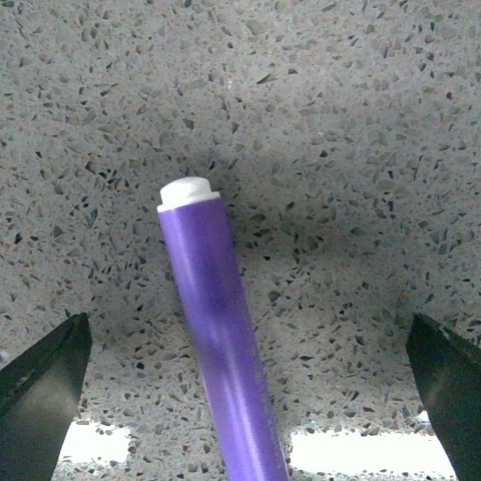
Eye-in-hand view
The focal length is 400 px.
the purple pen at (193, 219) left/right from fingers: Left 13 mm.
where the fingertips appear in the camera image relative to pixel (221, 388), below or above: Above.
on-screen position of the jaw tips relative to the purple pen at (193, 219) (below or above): Below.
